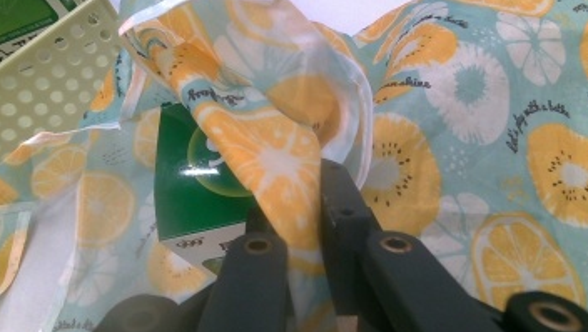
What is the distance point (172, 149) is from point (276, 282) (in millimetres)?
116

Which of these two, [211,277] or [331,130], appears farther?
[211,277]

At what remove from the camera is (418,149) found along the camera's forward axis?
0.652ft

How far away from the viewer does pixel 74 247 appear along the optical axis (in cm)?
24.0

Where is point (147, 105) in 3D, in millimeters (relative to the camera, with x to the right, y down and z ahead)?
(-80, -33, 193)

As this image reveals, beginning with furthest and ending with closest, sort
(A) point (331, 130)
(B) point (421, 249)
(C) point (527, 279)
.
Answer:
(C) point (527, 279) → (A) point (331, 130) → (B) point (421, 249)

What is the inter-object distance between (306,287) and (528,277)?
0.142m

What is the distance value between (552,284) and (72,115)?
1.103 feet

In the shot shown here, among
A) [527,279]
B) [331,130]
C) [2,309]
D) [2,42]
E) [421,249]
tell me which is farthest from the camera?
[2,42]

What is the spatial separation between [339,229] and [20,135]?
29.1 centimetres

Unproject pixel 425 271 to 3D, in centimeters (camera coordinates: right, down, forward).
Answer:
(2.3, 1.9, 6.5)

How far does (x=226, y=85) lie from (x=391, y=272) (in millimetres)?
82

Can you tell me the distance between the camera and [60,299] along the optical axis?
22.2 cm

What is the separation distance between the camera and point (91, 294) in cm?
21.9

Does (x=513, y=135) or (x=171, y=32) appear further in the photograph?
(x=513, y=135)

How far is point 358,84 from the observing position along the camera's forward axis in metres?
0.137

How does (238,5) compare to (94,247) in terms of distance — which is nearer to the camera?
(238,5)

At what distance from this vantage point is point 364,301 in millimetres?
74

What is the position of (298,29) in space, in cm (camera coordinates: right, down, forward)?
(0.1, -4.6, 12.3)

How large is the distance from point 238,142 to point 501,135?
0.164 metres

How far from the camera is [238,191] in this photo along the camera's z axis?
0.467ft

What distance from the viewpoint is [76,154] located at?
248 mm

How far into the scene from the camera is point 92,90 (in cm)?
28.9
